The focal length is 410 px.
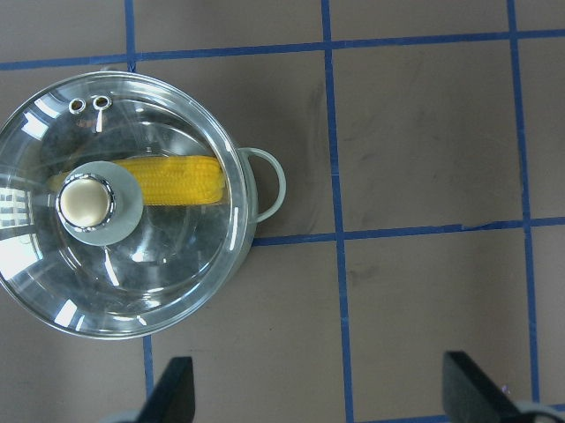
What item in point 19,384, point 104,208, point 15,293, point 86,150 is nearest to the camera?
point 104,208

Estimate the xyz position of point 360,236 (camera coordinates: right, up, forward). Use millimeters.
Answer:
(88, -34, 493)

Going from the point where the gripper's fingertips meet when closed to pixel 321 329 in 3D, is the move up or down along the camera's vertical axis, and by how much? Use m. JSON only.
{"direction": "down", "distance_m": 0.085}

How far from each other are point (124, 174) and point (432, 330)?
0.390 metres

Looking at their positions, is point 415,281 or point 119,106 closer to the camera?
point 119,106

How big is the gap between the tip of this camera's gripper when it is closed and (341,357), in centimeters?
35.8

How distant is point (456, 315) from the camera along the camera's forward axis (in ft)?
1.623

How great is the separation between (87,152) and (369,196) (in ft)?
1.030

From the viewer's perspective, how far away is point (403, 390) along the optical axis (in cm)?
49.4

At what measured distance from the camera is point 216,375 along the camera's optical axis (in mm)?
490

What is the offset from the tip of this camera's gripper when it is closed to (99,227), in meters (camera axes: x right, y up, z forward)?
(-0.148, 0.046, 0.138)

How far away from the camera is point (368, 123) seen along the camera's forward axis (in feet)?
1.618

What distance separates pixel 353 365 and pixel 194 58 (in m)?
0.417

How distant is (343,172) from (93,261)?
0.297 metres

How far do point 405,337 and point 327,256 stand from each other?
137 mm

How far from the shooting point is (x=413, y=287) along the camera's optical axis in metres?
0.494

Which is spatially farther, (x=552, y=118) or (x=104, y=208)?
(x=552, y=118)

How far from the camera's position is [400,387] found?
19.45 inches

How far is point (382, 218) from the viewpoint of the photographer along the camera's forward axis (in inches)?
19.42

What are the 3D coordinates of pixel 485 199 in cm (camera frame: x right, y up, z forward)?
(24.1, 1.1, 49.5)

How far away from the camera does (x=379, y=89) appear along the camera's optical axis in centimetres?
49.3

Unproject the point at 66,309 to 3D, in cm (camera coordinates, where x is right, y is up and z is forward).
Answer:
(-20.2, -9.3, 37.2)

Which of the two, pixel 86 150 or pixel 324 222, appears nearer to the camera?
pixel 86 150

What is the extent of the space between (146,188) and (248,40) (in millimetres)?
225

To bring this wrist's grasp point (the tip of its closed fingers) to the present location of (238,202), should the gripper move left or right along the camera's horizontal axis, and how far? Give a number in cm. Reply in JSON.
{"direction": "left", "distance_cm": 5.5}

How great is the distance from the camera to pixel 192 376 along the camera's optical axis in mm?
145

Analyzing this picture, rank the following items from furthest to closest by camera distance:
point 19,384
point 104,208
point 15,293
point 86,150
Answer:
point 19,384, point 86,150, point 15,293, point 104,208
